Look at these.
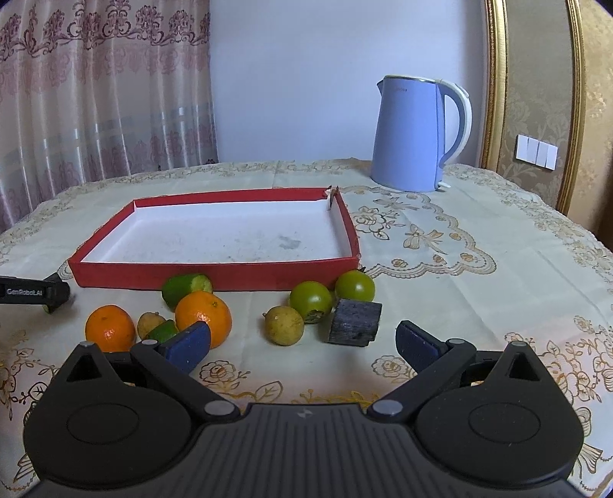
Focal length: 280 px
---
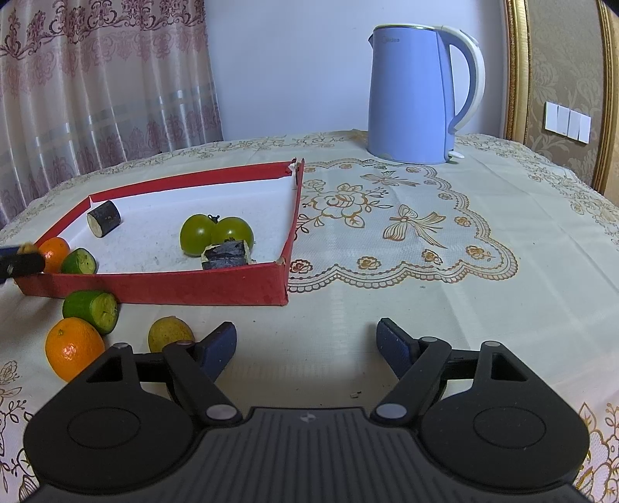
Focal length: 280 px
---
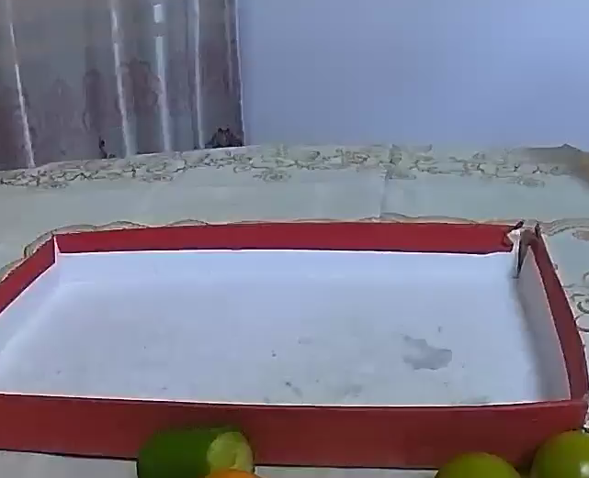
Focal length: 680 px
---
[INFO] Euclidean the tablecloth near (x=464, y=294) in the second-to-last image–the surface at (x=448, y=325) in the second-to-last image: 3.4 cm
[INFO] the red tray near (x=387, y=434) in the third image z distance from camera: 25.0 cm
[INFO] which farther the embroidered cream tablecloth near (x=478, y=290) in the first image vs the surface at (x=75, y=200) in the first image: the surface at (x=75, y=200) in the first image
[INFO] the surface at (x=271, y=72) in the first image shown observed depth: 105.5 cm
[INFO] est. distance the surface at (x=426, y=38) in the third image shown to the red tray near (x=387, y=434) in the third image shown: 107.6 cm
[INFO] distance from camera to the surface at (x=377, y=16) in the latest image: 124.9 cm
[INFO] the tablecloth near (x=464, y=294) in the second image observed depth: 17.8 cm
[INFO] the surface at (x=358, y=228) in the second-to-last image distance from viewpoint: 25.7 cm
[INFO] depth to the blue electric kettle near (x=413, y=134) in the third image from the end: 47.2 cm
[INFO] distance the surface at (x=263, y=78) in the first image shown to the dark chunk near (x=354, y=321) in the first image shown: 122.7 cm
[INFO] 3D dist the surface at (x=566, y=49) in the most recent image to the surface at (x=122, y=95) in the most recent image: 81.4 cm
